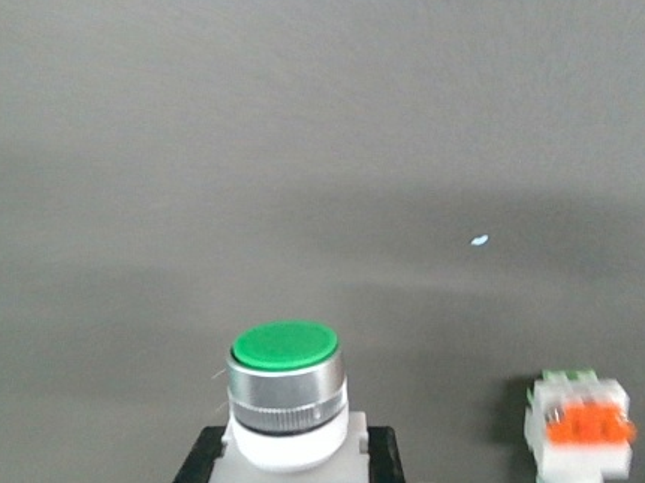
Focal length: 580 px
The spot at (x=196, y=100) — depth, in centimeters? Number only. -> 23.3
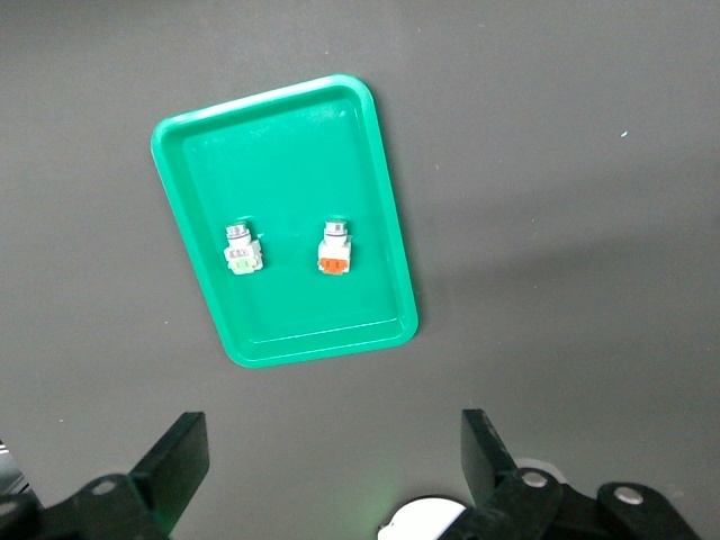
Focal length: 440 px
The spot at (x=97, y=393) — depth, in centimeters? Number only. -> 66.8
